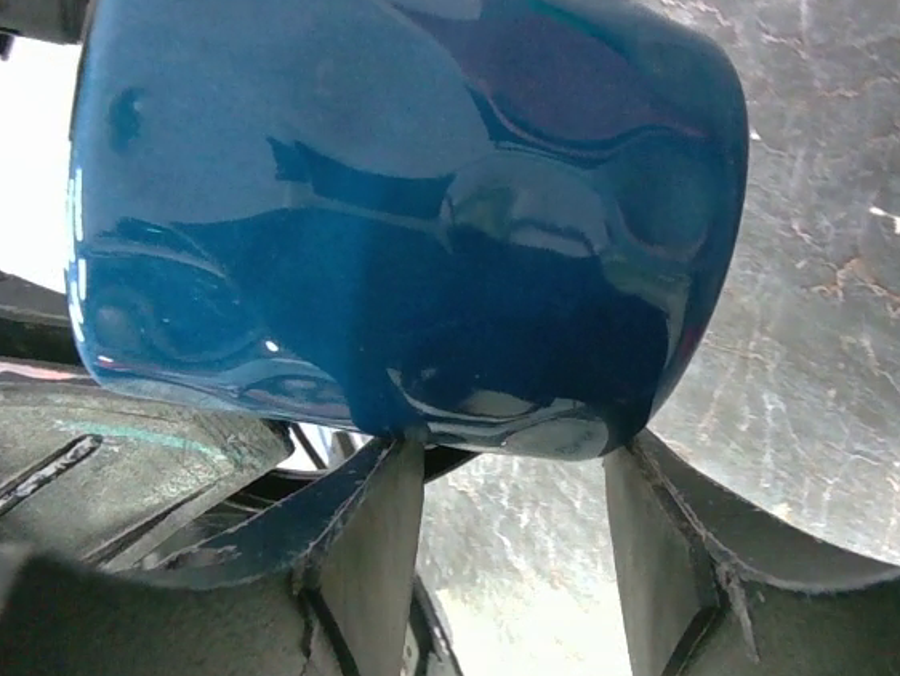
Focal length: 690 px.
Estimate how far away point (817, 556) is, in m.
0.071
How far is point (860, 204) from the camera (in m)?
0.152
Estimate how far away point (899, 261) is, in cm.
14.5
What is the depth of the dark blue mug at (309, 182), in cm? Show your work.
Physical size ≈ 8.9 cm
Opposite edges: (73, 156), (735, 230)
Size in the image = √((735 − 73)² + (230 − 156)²) = 666 px
Depth = focal length × physical size ÷ size in the image = 690 × 8.9 ÷ 666 = 9.2 cm
